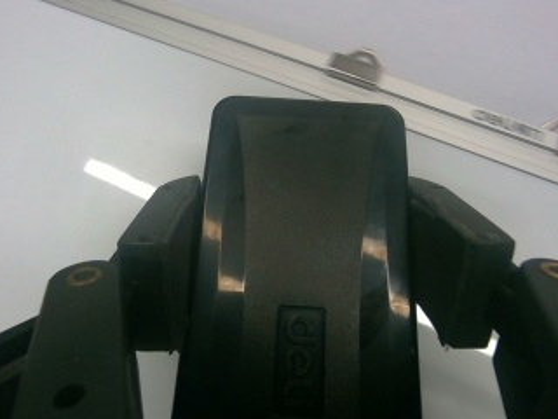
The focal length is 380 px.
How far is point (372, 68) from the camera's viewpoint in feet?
0.430

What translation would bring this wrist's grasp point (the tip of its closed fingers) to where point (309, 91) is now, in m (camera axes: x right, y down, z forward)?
(0.004, -0.047, 0.018)

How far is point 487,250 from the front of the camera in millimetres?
68

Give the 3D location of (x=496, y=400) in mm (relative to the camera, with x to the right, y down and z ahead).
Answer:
(58, 51, 101)

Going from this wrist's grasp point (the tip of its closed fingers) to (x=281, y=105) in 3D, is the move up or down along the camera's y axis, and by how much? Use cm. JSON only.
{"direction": "up", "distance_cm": 3.3}

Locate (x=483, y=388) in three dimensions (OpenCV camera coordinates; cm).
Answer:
(5.5, 4.8, 10.2)

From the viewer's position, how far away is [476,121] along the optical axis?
12.5 centimetres

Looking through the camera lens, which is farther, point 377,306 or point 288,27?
point 288,27

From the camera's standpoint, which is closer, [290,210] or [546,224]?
[290,210]

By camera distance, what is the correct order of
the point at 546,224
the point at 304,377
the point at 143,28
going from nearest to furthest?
the point at 304,377 < the point at 546,224 < the point at 143,28

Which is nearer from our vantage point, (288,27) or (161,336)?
(161,336)

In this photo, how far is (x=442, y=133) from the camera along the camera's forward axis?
0.412 ft

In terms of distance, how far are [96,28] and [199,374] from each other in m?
0.131

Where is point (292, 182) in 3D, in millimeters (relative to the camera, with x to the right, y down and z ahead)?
(3, -6, 88)

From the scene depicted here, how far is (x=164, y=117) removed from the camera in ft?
0.419

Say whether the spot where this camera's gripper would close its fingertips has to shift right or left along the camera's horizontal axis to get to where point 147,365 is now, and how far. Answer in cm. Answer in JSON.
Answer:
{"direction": "left", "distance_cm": 3.9}

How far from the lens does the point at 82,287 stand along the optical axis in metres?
0.064

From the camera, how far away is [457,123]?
0.415ft

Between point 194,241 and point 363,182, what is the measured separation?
4.1cm

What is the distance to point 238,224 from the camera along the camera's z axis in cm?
8.5

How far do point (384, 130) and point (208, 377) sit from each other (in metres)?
0.069

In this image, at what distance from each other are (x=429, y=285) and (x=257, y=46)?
100 millimetres

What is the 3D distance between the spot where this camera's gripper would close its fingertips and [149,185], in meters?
0.050

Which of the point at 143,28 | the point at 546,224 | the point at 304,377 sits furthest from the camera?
the point at 143,28

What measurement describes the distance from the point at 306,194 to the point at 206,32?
0.285 ft

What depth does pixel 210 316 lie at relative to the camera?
0.077 metres

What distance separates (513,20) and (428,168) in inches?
3.43
